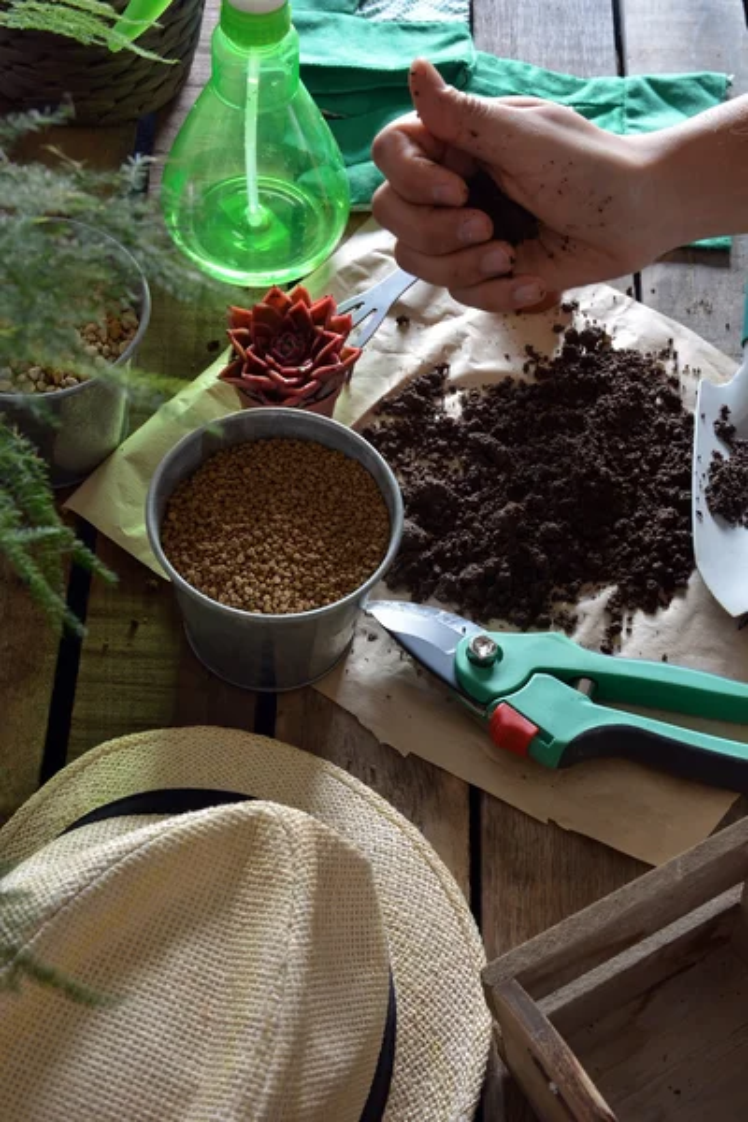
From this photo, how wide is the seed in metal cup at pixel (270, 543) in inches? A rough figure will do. 5
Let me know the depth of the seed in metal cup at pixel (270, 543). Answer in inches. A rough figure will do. 32
